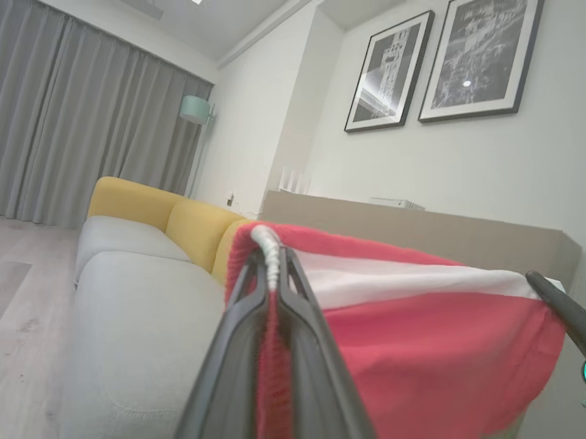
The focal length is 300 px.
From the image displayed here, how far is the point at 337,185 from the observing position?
1876mm

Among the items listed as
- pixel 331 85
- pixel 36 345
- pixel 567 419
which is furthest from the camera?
pixel 331 85

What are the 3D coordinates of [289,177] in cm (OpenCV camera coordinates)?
(-3.0, -28.3, 205.8)

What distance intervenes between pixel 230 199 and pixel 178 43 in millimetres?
2123

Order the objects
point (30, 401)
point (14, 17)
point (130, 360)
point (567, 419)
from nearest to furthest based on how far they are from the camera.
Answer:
point (130, 360) < point (30, 401) < point (567, 419) < point (14, 17)

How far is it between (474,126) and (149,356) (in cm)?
143.7

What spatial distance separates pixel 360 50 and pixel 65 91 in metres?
2.770

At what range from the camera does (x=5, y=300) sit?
1205 mm

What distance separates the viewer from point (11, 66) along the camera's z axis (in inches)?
97.39

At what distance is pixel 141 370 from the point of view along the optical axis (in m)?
0.552

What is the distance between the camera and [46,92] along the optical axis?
2.683 meters

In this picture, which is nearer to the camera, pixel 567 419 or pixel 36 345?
pixel 567 419

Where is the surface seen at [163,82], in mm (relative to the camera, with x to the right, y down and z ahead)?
(-1449, -1542, 3281)

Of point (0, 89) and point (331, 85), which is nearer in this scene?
point (331, 85)

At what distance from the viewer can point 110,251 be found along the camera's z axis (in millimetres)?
1332

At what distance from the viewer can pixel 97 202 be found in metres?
2.335

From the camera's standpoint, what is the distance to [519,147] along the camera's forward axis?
1145mm

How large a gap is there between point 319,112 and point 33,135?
2730 mm

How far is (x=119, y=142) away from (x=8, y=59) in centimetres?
114.7

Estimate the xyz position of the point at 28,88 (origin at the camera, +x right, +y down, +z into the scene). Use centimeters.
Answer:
(-246.7, -123.7, 258.0)

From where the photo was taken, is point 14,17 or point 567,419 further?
point 14,17

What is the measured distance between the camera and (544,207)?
3.416 feet

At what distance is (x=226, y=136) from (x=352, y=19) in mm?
1422
